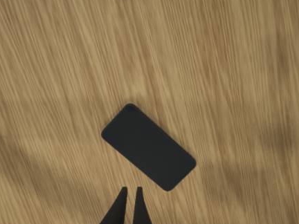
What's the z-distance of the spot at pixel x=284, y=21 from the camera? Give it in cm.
Somewhere near 29.5cm.
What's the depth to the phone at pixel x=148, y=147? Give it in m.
About 0.319m.
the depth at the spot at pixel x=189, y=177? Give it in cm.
Roughly 33.8cm from the viewpoint.
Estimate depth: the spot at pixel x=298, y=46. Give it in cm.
Roughly 30.1cm.
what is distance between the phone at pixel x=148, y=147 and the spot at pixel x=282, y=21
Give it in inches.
My estimate is 10.2in.
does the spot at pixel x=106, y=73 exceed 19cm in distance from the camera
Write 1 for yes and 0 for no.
1
